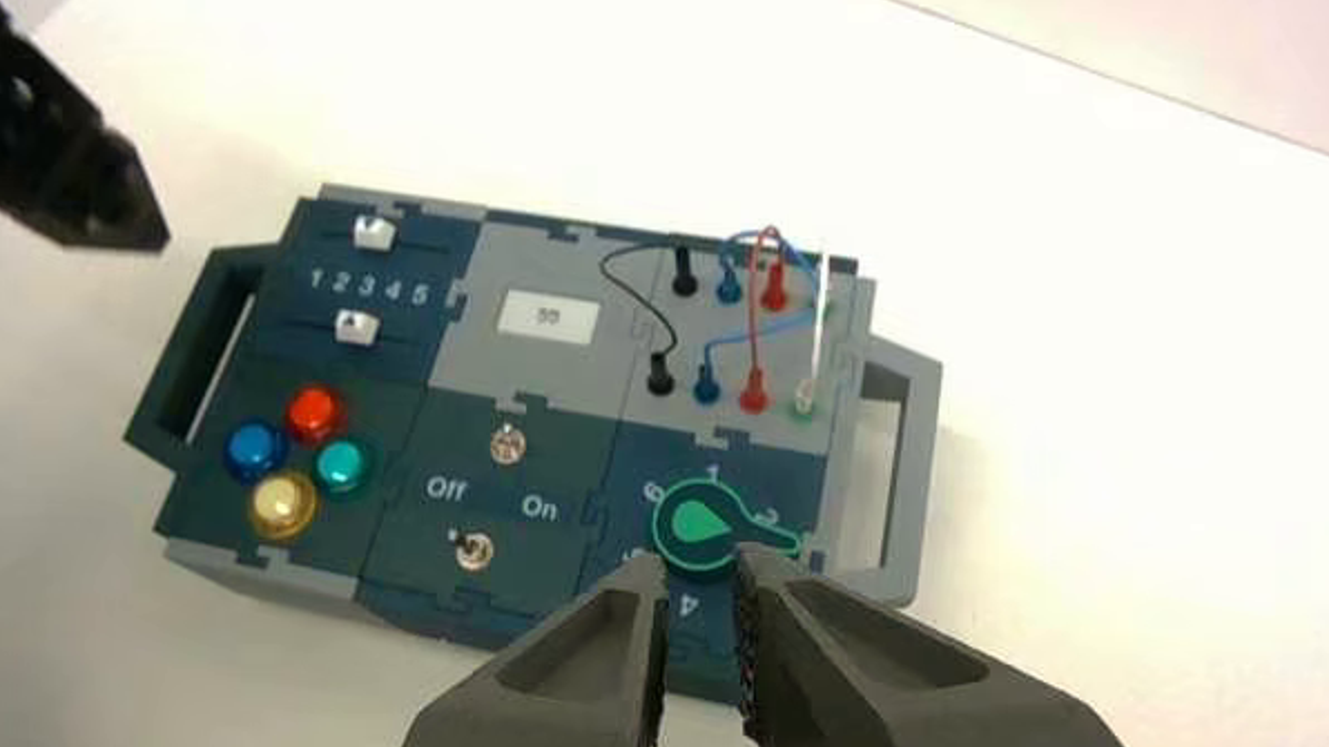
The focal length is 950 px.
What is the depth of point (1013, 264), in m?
0.58
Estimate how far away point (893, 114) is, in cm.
63.8
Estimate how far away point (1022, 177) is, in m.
0.61
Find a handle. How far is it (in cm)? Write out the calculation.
Pixel: (235, 264)
Opposite edges: (149, 455), (242, 247)
Size in the image = sqrt((242 - 149)^2 + (455 - 247)^2) = 228 px
True size: about 12.4 cm
Distance = focal length * true size / size in the image = 950 * 12.4 / 228 = 51.7 cm
